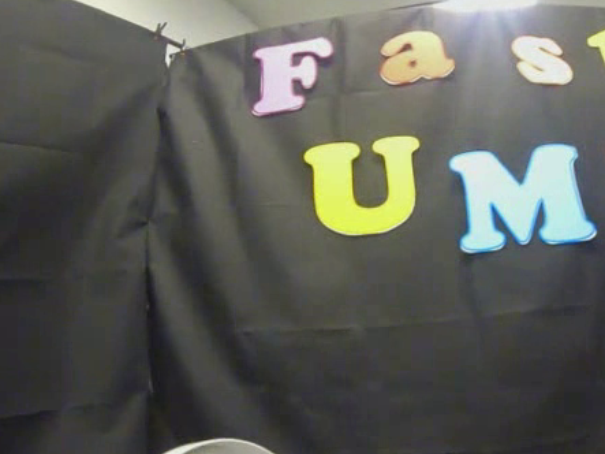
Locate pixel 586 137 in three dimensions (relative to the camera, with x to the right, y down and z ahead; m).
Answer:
(0.817, -0.338, 1.111)

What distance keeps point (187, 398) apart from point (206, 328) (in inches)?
9.10

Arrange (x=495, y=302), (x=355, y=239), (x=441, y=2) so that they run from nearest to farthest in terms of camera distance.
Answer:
(x=495, y=302)
(x=355, y=239)
(x=441, y=2)

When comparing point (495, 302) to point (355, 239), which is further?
point (355, 239)

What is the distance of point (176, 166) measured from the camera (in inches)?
56.46

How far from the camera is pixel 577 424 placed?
2.712 feet

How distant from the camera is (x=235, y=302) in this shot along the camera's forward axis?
119.2 cm

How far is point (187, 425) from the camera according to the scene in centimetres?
110.0

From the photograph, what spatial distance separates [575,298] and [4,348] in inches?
55.66

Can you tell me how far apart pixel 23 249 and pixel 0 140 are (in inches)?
14.48

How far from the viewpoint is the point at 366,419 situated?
3.241 feet

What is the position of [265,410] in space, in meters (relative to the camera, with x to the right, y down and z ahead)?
(-0.107, 0.543, 1.074)

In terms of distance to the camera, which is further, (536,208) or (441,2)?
(441,2)

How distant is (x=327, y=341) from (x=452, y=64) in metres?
1.08

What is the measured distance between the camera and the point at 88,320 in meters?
1.09

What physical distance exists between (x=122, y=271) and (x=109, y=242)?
104 mm

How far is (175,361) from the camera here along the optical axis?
1168 millimetres

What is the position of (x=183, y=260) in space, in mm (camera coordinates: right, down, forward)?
(-354, 105, 1296)

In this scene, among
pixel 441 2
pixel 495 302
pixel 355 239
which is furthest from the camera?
pixel 441 2

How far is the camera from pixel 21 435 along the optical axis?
80.0cm

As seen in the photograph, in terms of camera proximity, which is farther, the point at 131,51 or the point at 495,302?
the point at 131,51

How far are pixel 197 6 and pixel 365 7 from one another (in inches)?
45.95

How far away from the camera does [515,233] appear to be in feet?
3.51
